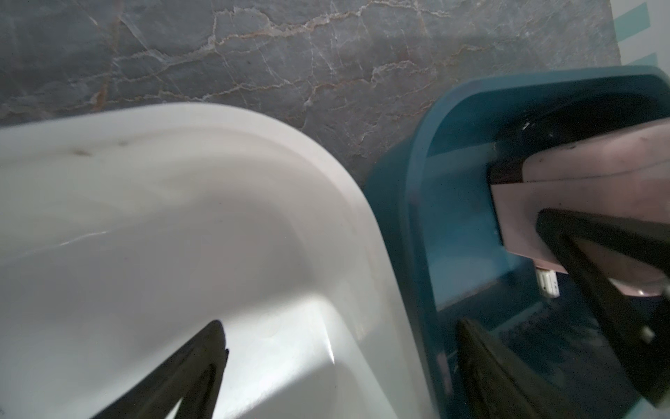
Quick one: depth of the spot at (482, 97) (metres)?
0.10 m
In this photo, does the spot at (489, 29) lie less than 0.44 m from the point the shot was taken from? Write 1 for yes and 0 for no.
1
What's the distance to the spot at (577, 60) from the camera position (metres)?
0.24 m
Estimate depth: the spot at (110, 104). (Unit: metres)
0.10 m
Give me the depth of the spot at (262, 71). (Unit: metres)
0.13 m
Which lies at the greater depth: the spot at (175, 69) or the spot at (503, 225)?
The spot at (503, 225)
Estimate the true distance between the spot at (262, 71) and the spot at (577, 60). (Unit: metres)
0.31 m
